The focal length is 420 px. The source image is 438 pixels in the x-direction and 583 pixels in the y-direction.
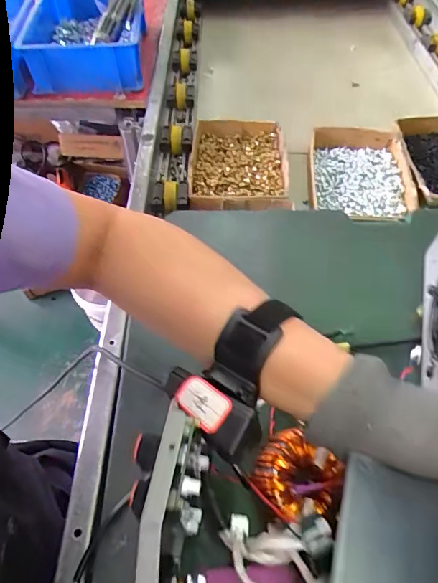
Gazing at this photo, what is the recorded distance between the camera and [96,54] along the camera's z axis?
698mm

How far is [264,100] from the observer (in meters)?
1.14

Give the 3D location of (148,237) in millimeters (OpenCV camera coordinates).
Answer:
(-49, -38, 299)

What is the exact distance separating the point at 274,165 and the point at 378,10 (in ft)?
2.19

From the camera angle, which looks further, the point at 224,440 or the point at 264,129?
the point at 264,129

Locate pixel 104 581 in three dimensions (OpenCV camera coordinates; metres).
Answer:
(-0.084, 0.213, 0.317)

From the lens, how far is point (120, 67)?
0.71 metres

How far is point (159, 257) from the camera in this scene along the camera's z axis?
29.1cm

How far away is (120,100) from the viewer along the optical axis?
2.427ft

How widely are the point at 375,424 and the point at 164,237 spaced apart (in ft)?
0.59

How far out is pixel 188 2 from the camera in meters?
1.01

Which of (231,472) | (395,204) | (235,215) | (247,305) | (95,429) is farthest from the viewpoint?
(395,204)

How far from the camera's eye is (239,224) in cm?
55.8

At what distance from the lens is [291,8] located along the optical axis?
1046 mm

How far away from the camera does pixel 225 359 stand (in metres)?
0.28

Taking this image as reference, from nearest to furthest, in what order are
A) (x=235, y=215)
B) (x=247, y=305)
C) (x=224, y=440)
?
(x=224, y=440) → (x=247, y=305) → (x=235, y=215)

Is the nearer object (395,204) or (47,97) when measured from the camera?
(395,204)

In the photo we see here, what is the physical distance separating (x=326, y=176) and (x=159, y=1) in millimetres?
676

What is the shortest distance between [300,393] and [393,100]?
0.91 metres

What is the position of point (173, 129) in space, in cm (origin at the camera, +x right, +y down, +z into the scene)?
(-7.6, -27.0, 69.8)

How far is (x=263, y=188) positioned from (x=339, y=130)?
214mm

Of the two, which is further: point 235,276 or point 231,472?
point 231,472

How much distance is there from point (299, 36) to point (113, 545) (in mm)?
1152
